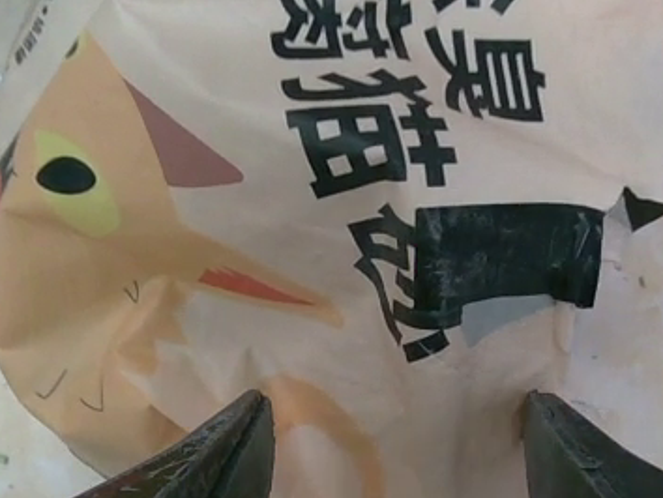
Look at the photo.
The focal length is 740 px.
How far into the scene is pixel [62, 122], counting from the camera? 14.2 cm
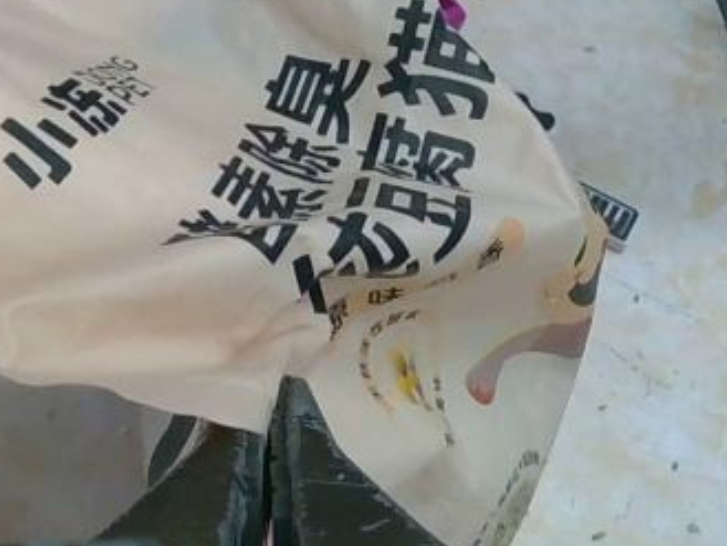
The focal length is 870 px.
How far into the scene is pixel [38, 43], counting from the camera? 16.8 cm
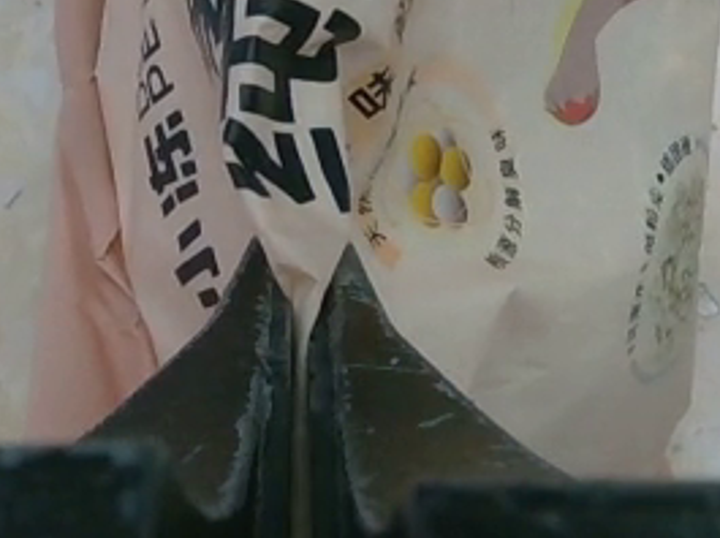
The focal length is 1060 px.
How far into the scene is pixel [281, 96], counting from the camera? 12.5 cm
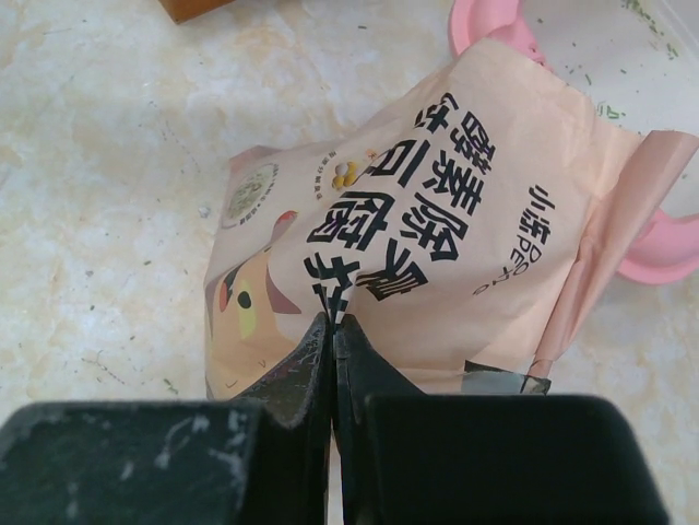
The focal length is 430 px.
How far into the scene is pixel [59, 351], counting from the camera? 28.6 cm
